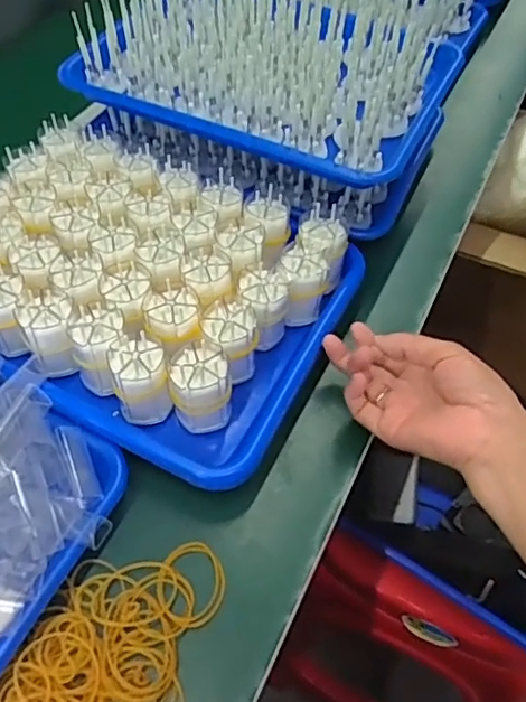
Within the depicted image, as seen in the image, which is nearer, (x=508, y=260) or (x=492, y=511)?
(x=492, y=511)

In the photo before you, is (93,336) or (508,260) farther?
(508,260)

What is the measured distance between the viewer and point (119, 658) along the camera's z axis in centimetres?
37.1

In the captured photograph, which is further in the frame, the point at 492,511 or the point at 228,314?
the point at 228,314

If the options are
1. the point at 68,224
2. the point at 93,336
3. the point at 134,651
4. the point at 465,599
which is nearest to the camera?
the point at 134,651

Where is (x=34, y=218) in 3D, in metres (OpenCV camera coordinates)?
(-0.183, -0.106, 0.494)

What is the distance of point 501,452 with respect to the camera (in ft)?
1.210

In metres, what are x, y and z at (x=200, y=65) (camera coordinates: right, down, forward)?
(-0.056, -0.256, 0.547)

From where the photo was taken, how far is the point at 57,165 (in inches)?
20.67

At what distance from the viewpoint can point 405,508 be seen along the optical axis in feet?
2.189

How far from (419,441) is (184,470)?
0.154 meters

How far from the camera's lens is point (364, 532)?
2.205 ft

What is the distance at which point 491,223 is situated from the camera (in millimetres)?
906

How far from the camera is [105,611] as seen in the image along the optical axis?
386 millimetres

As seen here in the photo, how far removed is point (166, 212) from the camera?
0.501 meters

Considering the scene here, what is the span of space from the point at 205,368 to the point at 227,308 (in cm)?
5.2

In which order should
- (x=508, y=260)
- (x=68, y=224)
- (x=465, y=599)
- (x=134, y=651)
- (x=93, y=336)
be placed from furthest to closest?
(x=508, y=260)
(x=465, y=599)
(x=68, y=224)
(x=93, y=336)
(x=134, y=651)

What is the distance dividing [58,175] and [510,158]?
0.630 meters

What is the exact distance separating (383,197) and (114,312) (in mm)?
307

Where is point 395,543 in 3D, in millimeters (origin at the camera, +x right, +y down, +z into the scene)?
(137, 199, 667)

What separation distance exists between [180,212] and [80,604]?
0.289 metres

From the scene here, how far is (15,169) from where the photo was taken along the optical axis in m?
0.524

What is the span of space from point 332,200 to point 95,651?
42.1 cm
